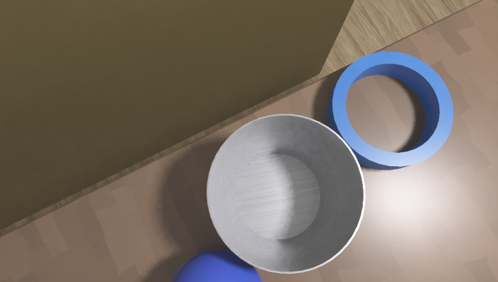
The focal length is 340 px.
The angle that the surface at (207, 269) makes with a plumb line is 41 degrees.
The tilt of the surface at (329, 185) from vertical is 20 degrees.
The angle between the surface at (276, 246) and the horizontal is 67 degrees.
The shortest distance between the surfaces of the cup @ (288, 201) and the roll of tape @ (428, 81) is 0.9 in.
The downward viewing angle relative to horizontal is 78 degrees.
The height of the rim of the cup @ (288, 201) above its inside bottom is 2.8 in.
